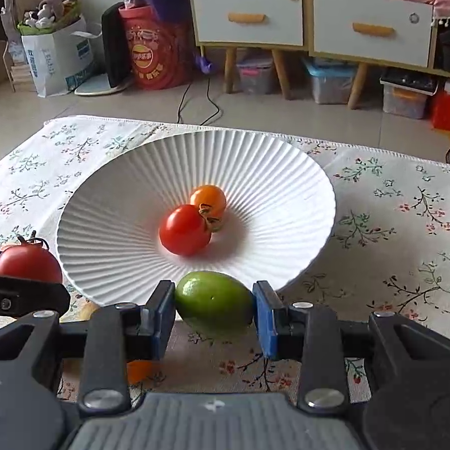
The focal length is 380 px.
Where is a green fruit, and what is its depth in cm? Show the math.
Location: (214, 304)
Opposite edges: (214, 272), (214, 337)
Apparent span = 337 - 272 = 65 px
Real span ≈ 2.5 cm
Depth = focal length · real span / apparent span = 380 · 2.5 / 65 = 14.6 cm
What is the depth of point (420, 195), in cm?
31.4
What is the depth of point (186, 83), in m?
1.401
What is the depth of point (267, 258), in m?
0.244
